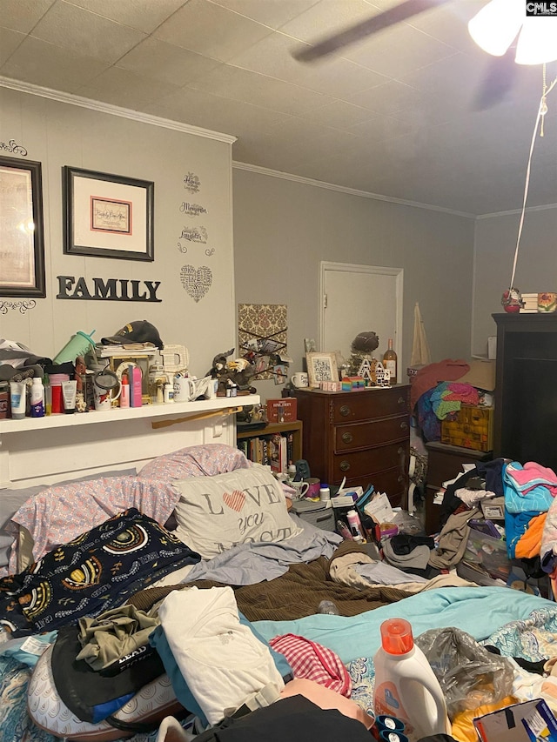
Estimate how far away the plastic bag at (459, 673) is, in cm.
140.1
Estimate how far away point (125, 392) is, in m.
2.627
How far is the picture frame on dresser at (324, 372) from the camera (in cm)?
405.5
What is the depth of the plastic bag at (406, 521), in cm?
369.9
